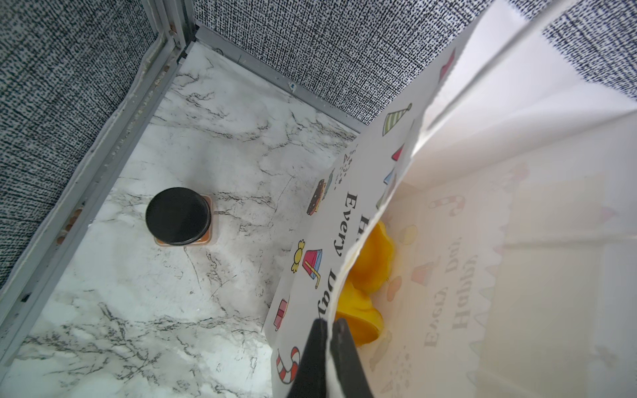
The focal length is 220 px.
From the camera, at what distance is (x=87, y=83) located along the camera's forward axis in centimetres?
26.0

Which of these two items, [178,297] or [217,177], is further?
[217,177]

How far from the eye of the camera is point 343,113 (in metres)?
0.384

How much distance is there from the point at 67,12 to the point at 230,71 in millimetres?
154

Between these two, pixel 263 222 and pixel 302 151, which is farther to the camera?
pixel 302 151

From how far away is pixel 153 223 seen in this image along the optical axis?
166 millimetres

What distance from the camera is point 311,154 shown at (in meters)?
0.340

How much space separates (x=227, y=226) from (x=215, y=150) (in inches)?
3.70

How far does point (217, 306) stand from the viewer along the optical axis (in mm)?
262

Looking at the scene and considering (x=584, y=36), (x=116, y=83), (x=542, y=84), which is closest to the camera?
(x=542, y=84)

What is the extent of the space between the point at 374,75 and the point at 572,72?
0.894 feet

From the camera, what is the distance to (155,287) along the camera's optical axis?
0.243 meters

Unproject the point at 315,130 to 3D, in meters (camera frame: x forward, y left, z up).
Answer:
(0.350, 0.011, 0.104)

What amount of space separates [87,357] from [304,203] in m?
0.267

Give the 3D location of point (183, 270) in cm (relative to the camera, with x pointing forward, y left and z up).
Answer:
(25.5, 16.0, -7.5)

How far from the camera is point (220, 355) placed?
255mm

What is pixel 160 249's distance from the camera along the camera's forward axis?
25.0cm

